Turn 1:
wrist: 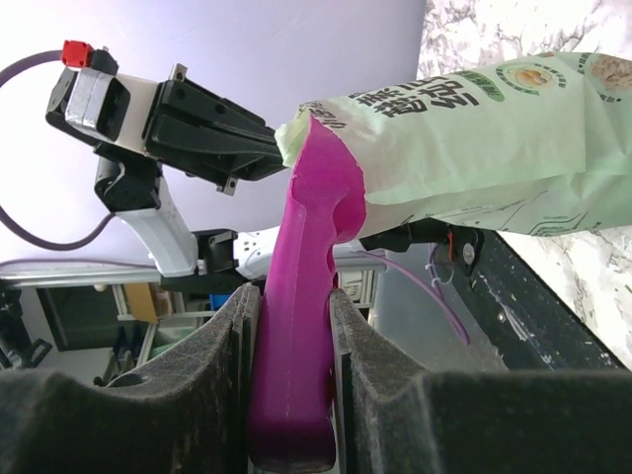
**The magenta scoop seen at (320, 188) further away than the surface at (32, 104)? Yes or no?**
No

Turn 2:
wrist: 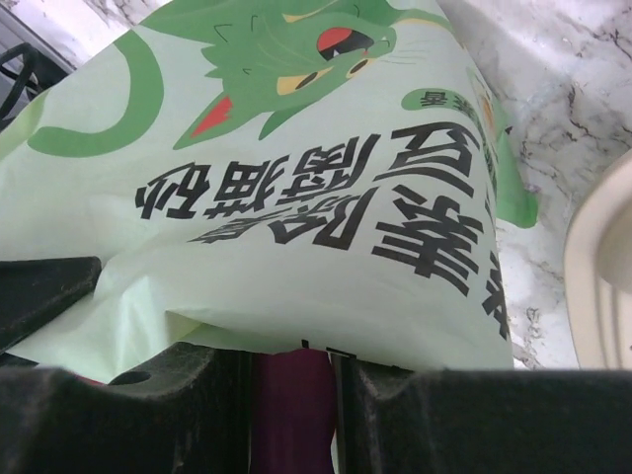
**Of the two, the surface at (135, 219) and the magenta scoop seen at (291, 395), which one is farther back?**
The surface at (135, 219)

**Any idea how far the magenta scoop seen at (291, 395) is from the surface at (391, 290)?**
3.3cm

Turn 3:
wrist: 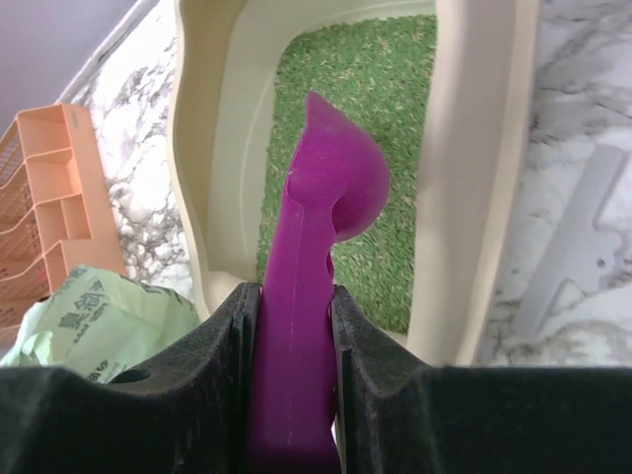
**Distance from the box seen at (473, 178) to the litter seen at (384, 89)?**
17.1cm

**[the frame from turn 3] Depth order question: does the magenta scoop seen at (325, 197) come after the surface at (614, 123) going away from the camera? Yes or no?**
No

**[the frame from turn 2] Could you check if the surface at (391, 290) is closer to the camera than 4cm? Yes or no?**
No

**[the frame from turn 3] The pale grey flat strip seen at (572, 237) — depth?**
31.5cm

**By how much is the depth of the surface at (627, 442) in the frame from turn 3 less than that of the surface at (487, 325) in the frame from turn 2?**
6.1cm

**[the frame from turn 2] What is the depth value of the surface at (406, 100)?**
13.8cm

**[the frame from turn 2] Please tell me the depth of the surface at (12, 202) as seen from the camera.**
14.8cm

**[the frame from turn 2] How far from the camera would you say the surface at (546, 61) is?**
21.2cm

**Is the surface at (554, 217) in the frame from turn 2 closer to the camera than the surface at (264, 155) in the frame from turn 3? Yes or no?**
Yes

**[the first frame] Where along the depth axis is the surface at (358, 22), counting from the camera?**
75.2cm

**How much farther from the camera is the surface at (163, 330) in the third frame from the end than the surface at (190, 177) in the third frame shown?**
230.4cm

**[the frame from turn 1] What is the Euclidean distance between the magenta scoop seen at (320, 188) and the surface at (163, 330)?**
276.0cm

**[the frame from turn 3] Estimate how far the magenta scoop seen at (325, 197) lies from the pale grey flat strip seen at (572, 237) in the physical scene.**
23.3cm

